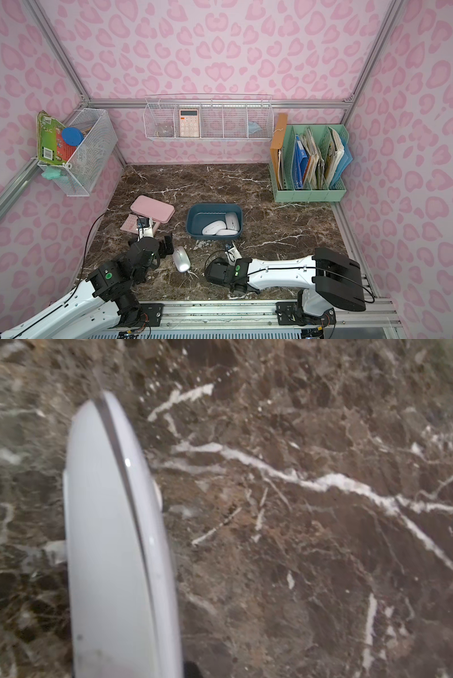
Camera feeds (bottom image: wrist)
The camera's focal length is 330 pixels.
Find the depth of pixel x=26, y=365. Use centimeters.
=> roughly 11.2 centimeters
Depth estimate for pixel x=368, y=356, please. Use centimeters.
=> roughly 22.2 centimeters
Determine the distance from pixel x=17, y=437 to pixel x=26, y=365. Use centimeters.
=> roughly 2.8 centimeters
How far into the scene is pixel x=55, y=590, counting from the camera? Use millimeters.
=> roughly 118 millimeters
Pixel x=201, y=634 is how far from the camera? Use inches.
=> roughly 6.2 inches
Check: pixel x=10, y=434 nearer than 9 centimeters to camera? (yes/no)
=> no
